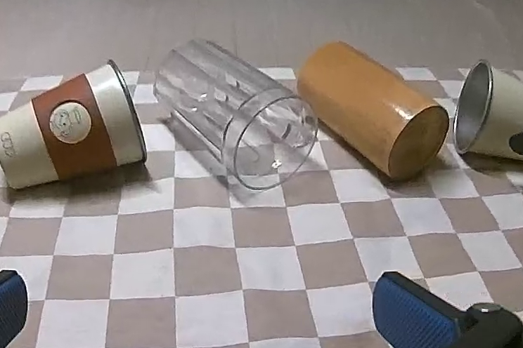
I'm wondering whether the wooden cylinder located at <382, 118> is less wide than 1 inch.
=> no
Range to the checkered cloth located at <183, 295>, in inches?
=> 12.0 inches, roughly.
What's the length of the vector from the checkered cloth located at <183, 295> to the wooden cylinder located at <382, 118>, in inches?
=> I get 7.6 inches.
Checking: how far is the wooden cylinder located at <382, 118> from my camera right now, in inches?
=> Depth: 14.6 inches.
